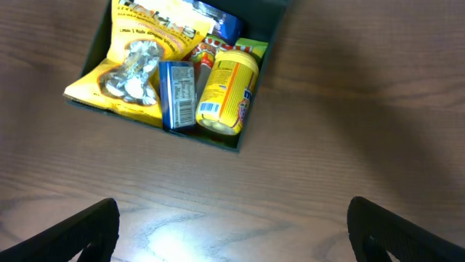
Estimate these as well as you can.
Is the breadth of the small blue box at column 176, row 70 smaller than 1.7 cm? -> Nope.
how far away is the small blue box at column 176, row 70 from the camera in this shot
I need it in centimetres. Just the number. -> 26.2
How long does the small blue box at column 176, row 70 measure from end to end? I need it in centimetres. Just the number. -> 7.4
